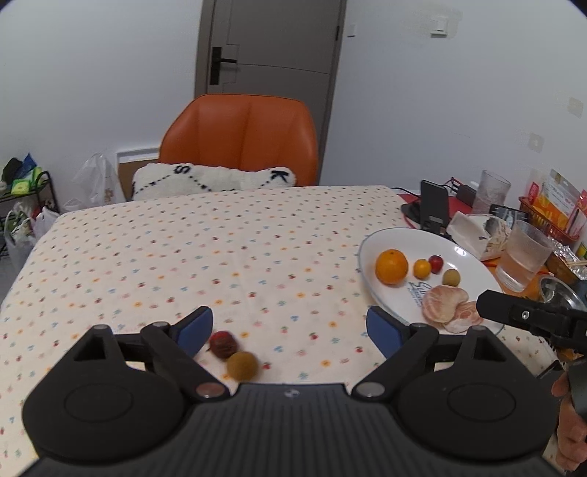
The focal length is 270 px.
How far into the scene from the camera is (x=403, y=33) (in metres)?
0.918

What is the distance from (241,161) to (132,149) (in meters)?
1.039

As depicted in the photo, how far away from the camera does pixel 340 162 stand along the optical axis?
1.658m

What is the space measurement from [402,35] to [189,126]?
42.23 inches

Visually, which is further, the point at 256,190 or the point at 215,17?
the point at 215,17

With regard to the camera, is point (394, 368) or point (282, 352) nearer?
point (394, 368)

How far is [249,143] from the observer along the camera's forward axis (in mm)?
771

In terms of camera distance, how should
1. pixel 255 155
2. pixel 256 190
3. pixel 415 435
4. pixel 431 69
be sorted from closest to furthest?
pixel 415 435
pixel 256 190
pixel 255 155
pixel 431 69

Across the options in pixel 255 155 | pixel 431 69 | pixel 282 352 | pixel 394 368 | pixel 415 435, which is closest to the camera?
pixel 415 435

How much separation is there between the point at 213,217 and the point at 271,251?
12.0cm

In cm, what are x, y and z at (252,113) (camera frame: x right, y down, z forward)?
(-11.4, -39.5, 74.7)

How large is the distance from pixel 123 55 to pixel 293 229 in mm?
1523

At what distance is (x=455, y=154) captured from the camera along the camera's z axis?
2.849 ft

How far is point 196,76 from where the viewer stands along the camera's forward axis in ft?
4.142

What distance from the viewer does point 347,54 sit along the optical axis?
1.357 m

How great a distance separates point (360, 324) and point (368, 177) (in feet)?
4.165

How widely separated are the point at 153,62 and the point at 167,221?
1359 millimetres

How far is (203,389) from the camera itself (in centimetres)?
5.7

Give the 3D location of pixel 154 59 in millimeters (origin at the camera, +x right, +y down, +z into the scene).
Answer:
(-761, -1035, 1119)

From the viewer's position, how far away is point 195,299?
0.270 meters

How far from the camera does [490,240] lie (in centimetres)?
36.1

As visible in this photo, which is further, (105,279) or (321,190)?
(321,190)

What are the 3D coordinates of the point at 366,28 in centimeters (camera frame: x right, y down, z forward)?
(42.6, -122.5, 113.4)
